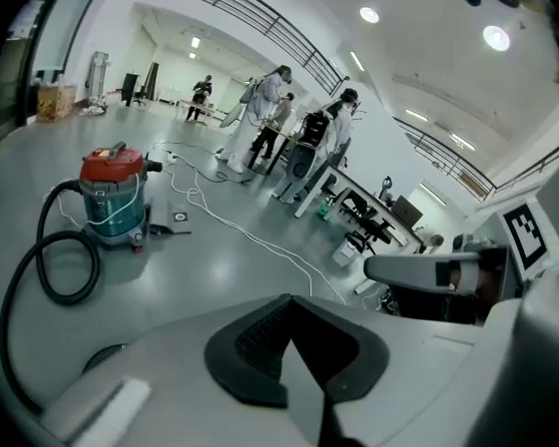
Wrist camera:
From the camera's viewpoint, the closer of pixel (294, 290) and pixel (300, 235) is pixel (294, 290).
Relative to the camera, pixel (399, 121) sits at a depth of 4.02 m.
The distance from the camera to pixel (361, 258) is 1.98 m.
